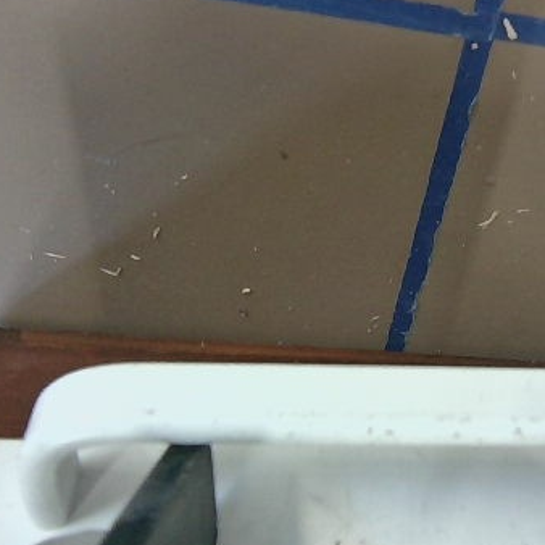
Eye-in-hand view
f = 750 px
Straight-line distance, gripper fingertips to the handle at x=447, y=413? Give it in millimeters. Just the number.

25

